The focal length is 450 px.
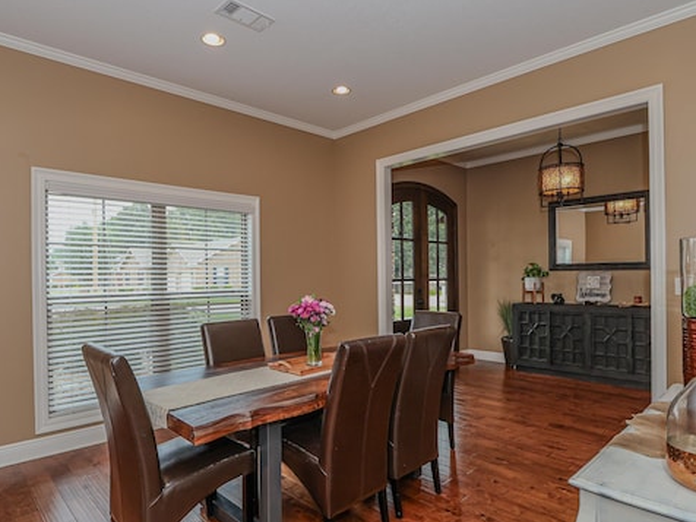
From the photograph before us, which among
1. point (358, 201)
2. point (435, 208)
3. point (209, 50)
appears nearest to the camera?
point (209, 50)

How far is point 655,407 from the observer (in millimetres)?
1640

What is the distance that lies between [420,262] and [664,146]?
3.65 meters

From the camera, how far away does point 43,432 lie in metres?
3.15

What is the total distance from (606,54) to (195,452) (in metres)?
3.63

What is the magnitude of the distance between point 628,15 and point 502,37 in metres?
0.76

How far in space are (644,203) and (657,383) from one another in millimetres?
3096

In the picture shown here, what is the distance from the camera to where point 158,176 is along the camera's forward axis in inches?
150

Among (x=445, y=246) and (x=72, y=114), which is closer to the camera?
(x=72, y=114)

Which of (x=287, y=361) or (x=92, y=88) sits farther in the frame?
(x=92, y=88)

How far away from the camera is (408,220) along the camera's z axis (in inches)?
246

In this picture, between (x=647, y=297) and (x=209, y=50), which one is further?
(x=647, y=297)

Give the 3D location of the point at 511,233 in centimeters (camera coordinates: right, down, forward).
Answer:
(234, -40, 646)

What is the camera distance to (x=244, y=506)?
2081mm

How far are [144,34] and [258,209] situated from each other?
1.82 m

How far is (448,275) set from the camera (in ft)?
22.0

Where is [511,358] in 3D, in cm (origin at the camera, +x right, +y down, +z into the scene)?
(218, 131, 596)

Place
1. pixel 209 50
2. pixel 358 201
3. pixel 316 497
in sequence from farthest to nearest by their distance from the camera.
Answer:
pixel 358 201
pixel 209 50
pixel 316 497

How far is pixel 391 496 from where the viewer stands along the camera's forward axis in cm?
254

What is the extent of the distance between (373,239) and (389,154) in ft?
2.92

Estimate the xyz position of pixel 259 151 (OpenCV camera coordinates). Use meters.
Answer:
(-0.89, -1.10, 4.53)

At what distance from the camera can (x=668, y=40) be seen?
9.67ft

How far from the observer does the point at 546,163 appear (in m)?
6.13
